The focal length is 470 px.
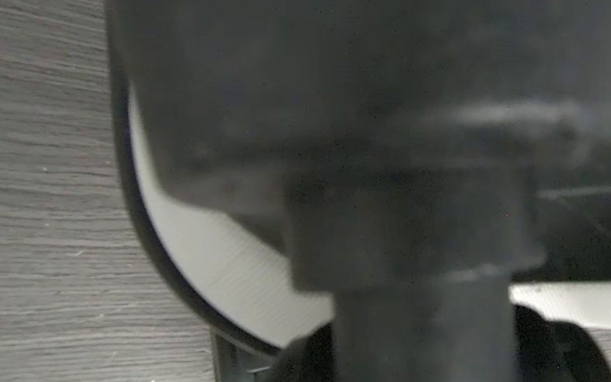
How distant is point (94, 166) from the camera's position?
23.4 centimetres

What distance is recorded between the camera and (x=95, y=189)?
233mm

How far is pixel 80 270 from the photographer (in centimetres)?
23.0

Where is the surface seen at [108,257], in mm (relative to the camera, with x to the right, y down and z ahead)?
(-79, 27, 232)

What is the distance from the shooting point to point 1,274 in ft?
0.734

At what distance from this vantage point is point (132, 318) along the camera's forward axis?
232 millimetres

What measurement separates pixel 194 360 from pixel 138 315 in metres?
0.030

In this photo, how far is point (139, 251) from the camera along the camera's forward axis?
0.771 feet

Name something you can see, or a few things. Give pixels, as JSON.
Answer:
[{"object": "black corner guard", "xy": [478, 10]}]

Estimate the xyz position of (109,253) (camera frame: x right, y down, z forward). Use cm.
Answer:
(-7.9, 2.5, 23.2)

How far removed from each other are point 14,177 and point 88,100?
0.040 metres

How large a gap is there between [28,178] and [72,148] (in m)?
0.019

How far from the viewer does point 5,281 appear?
0.224 metres

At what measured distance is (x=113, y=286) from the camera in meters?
0.231
